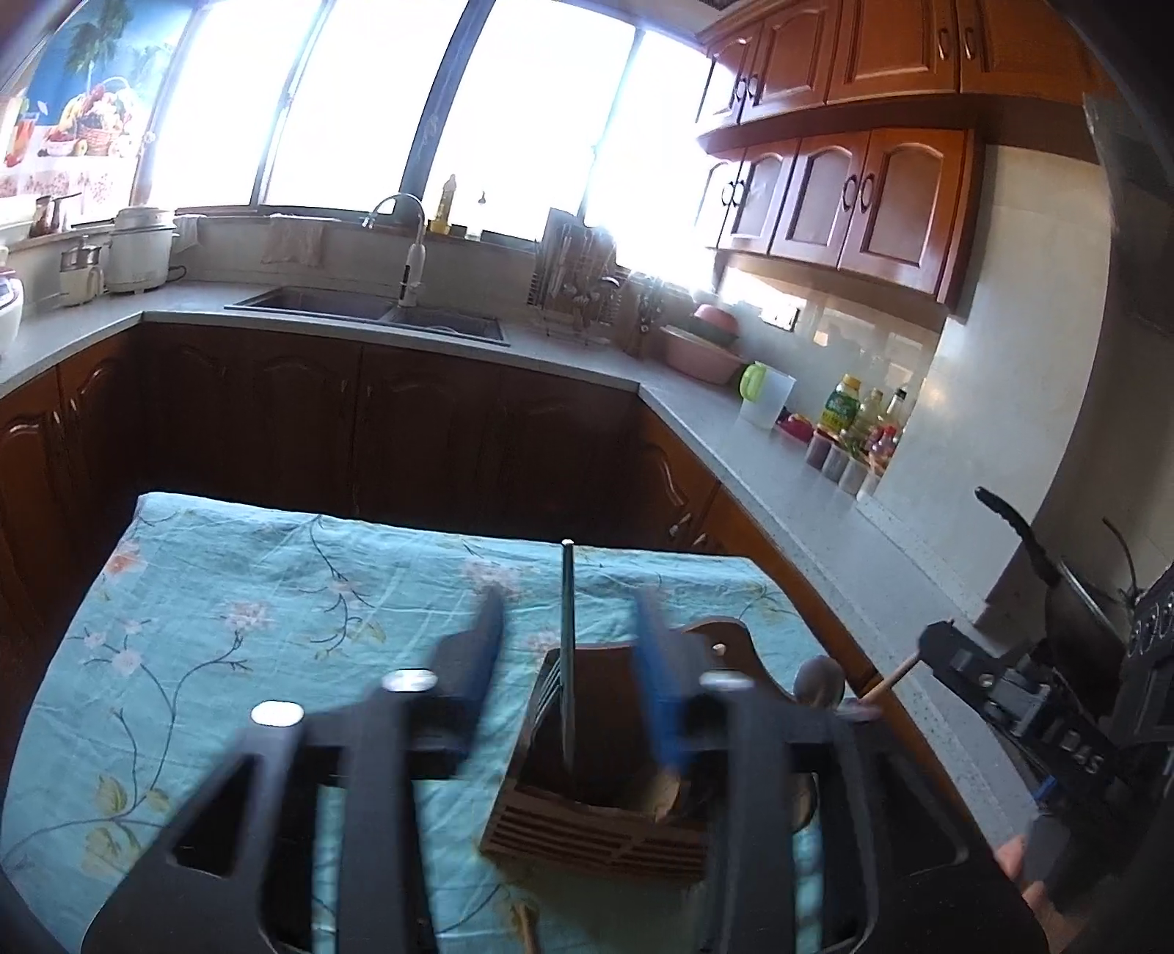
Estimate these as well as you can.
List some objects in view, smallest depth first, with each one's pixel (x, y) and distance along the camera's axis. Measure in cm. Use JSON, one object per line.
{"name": "brown wooden utensil holder", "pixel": [600, 819], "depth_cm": 15.4}
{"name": "seasoning jar", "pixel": [855, 472], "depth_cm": 84.8}
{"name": "seasoning jar", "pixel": [835, 464], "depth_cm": 90.2}
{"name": "seasoning jar", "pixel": [819, 447], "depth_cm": 94.5}
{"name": "seasoning jar", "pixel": [841, 408], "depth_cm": 103.4}
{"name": "clear plastic pitcher", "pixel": [764, 390], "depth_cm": 110.2}
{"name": "stainless steel sink", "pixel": [344, 305], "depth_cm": 123.6}

